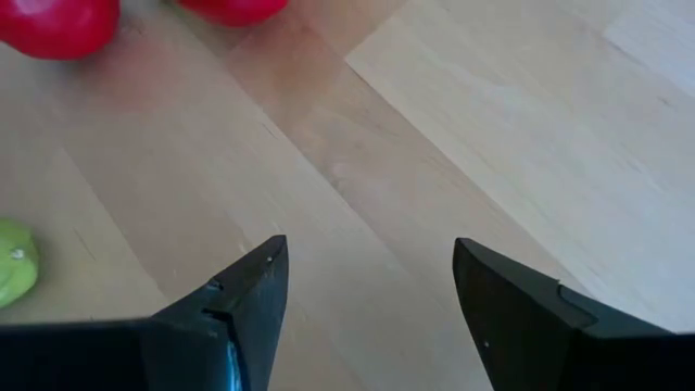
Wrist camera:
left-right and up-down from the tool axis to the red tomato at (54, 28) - left 15 centimetres and up 7 centimetres
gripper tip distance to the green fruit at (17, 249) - 16 centimetres
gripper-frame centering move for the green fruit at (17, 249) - left 16 centimetres and down 2 centimetres
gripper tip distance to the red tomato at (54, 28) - 19 centimetres
